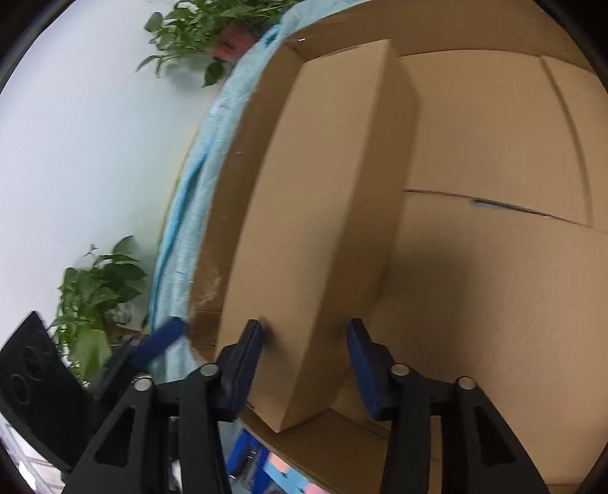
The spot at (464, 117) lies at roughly 9.8 cm from the camera.
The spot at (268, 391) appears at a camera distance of 11.5 cm.
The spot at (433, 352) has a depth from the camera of 10.4 cm.
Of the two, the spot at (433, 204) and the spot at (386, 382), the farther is the spot at (433, 204).
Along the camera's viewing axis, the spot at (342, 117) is 9.8 cm out.
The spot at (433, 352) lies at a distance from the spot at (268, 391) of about 9.2 cm.
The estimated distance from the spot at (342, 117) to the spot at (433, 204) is 6.8 cm.
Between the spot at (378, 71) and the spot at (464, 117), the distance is 6.3 cm.
